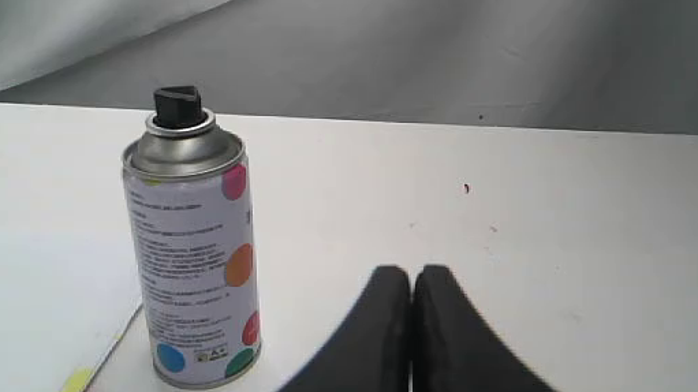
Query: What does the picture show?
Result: A spray can with colourful dots stands on a white surface beside a thin stick-like object, with dark gripper fingers at the bottom edge.
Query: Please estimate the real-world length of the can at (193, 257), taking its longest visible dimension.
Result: 16.5 centimetres
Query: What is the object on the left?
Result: A spray can
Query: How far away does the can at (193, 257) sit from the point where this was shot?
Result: 33.4 centimetres
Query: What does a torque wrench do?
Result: It tightens a bolt or nut to a set amount of turning force.
